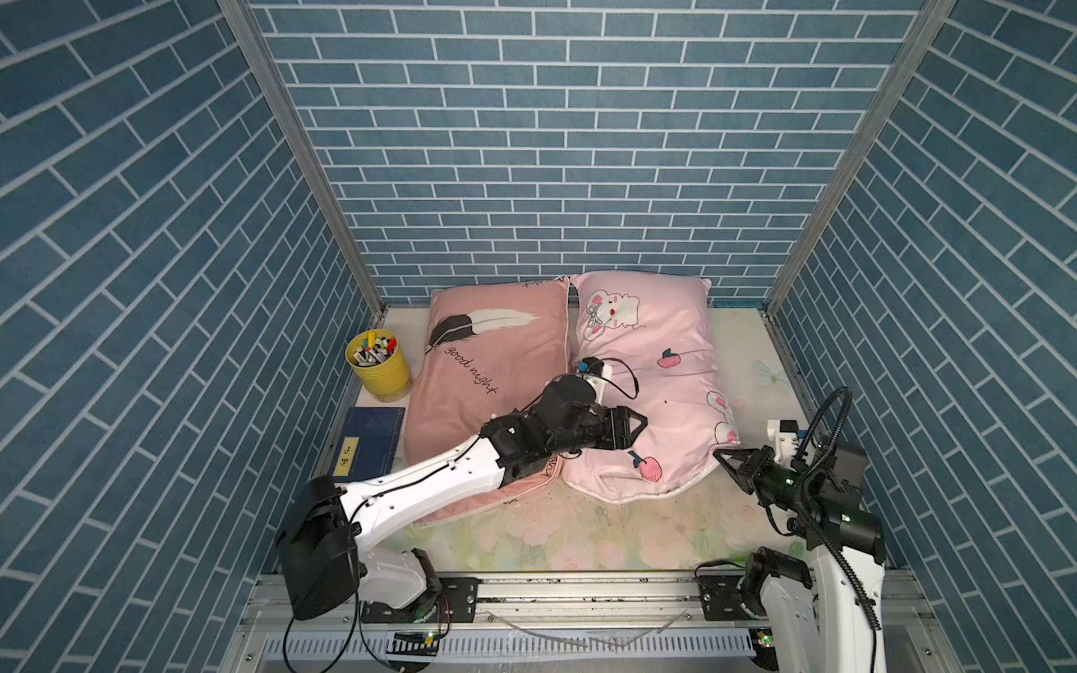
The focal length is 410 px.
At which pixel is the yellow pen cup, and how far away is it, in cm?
(376, 354), 94.5 cm
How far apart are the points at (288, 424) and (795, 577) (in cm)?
97.5
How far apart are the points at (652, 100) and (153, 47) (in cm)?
79.4
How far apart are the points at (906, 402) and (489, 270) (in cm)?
99.6
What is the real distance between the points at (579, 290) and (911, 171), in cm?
74.6
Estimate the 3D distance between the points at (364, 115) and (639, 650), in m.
1.147
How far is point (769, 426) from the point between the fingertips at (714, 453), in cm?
10.6
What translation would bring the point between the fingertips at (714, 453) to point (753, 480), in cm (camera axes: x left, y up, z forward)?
-2.1, -1.4, -10.6
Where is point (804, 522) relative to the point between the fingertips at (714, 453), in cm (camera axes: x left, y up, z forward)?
-4.2, -3.8, -20.4
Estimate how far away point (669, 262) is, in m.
1.149
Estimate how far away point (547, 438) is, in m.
0.559
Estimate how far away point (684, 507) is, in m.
0.855
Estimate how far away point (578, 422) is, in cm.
58.0
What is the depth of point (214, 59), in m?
0.675
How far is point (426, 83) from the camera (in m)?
0.810
